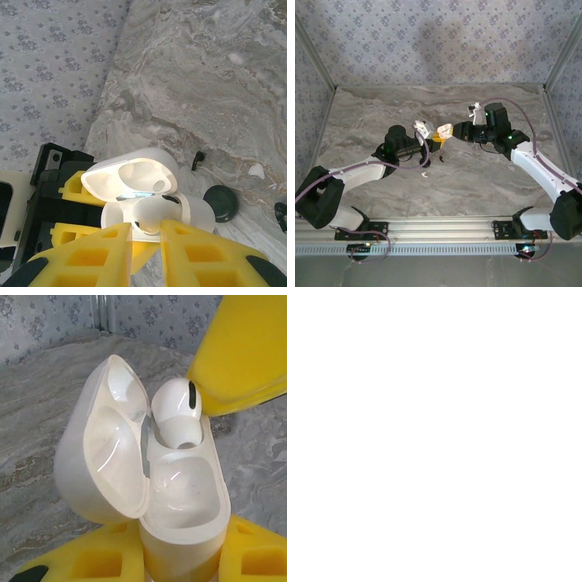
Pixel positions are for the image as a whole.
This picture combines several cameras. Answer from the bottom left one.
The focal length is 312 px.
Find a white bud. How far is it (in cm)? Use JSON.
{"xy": [174, 412], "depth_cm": 9.0}
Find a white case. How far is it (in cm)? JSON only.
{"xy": [180, 497], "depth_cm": 7.6}
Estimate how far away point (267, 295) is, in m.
0.071
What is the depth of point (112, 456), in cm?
7.0
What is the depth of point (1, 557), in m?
0.282
